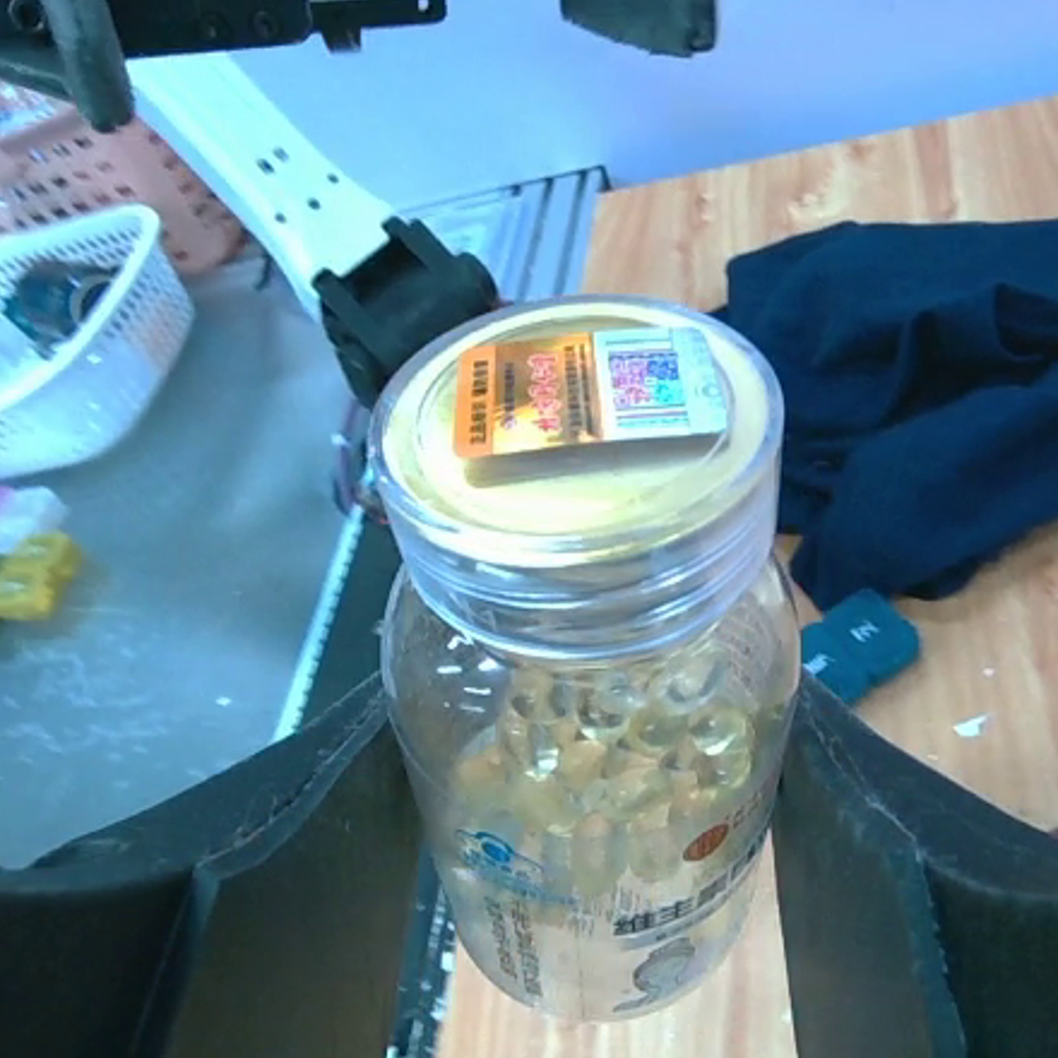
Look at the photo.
the pill bottle at (x=592, y=628) width estimate: 4.7 cm
sensor-to-dark blue cloth at (x=977, y=381) distance: 44.8 cm
